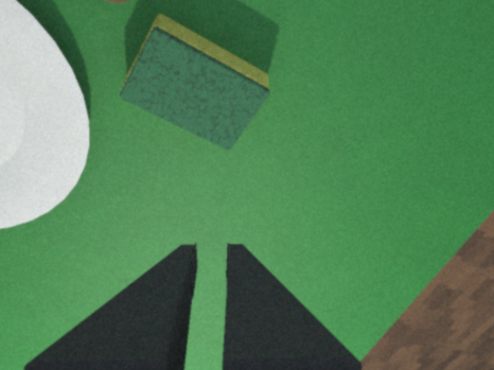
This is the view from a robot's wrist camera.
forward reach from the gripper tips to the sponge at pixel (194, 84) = 22.9 cm
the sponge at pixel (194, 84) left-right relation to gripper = Left
